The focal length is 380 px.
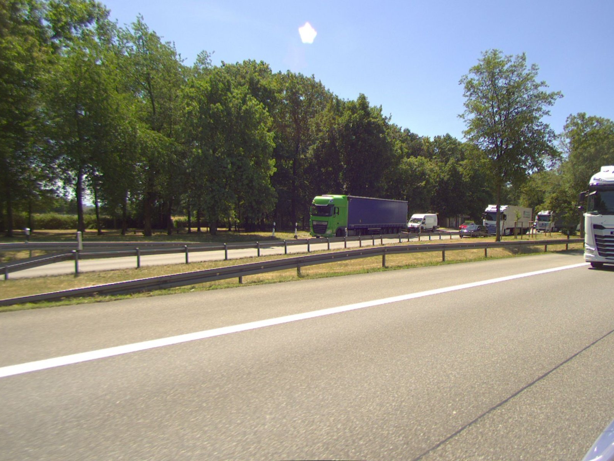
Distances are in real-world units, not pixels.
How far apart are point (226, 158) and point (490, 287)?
22.1 m

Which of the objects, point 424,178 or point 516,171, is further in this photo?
point 424,178

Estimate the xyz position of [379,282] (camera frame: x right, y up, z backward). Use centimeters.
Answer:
(193, -131, -999)

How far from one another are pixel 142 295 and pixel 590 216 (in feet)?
50.4

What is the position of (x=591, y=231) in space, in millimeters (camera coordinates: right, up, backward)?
(10700, -22, -13912)

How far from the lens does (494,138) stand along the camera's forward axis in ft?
94.5

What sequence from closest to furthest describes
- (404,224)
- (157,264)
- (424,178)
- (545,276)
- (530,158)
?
(545,276), (157,264), (530,158), (404,224), (424,178)

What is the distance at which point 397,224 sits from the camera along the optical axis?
4377cm

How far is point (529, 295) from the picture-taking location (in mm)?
7981

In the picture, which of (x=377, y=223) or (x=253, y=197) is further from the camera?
(x=377, y=223)

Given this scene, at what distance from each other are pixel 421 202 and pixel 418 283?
54744 millimetres

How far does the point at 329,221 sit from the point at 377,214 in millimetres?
8401

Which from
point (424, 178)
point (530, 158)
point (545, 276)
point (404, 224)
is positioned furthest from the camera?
point (424, 178)

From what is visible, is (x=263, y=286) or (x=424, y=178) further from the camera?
(x=424, y=178)

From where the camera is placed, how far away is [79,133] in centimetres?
2417

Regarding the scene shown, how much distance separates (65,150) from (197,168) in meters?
7.72

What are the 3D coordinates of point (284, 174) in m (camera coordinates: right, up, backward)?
(-2.92, 7.04, -49.53)

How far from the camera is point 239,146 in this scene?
30630mm

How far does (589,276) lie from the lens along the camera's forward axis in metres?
11.0

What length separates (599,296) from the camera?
7.93 meters

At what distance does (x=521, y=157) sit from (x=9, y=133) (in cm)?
3565

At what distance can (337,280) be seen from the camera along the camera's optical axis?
10257 mm

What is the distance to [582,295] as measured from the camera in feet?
25.9
